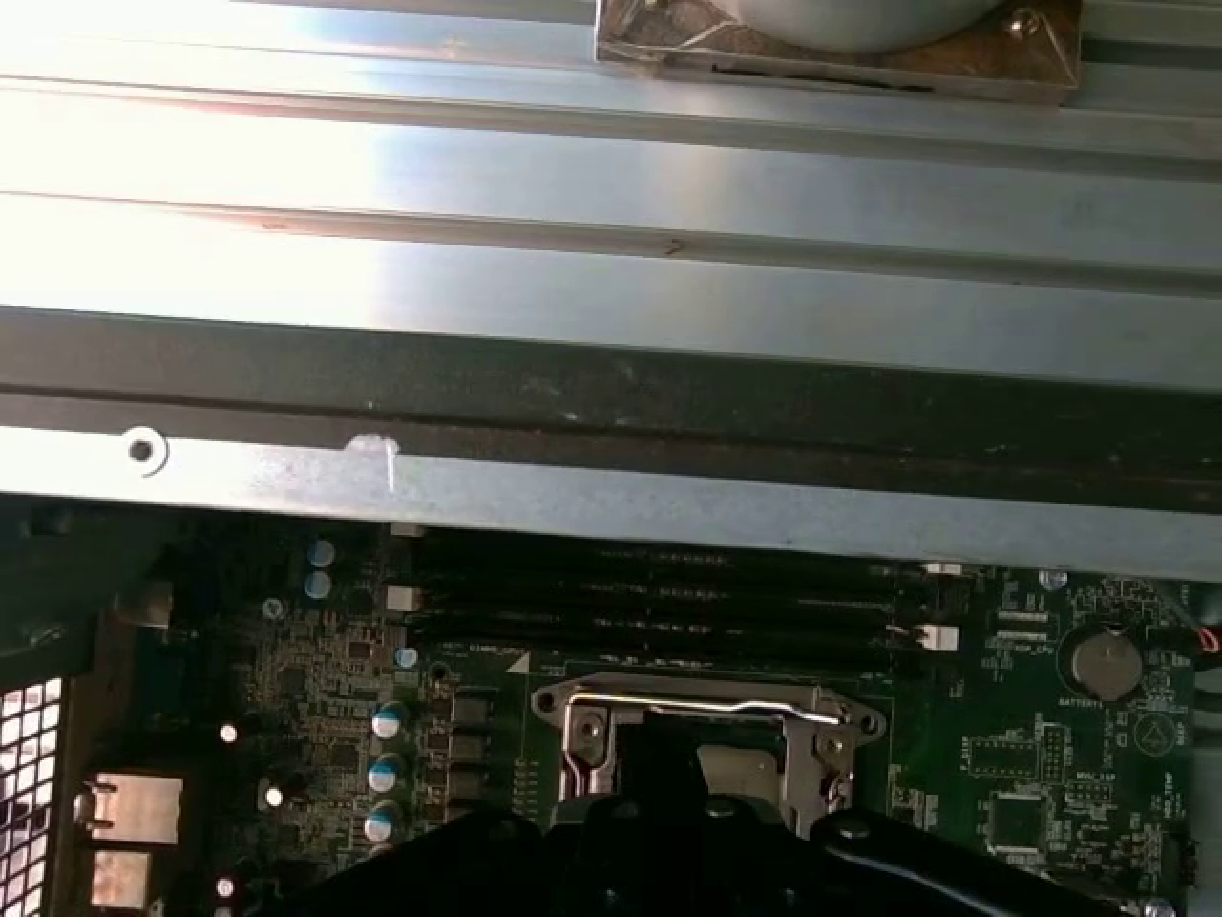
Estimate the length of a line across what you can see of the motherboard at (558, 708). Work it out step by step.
True size ≈ 28.8 cm
Endpoints: (208, 701), (1189, 721)
Size in pixels = √((1189 − 208)² + (721 − 701)²) = 981 px
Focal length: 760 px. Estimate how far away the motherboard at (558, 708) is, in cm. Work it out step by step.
Distance from the camera = focal length × true size ÷ size in pixels = 760 × 28.8 ÷ 981 = 22.3 cm
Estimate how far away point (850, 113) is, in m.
0.254
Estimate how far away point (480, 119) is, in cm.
25.4
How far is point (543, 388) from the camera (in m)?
0.074
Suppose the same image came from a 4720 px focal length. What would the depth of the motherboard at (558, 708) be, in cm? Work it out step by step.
Distance from the camera = focal length × true size ÷ size in pixels = 4720 × 28.8 ÷ 981 = 138.6 cm
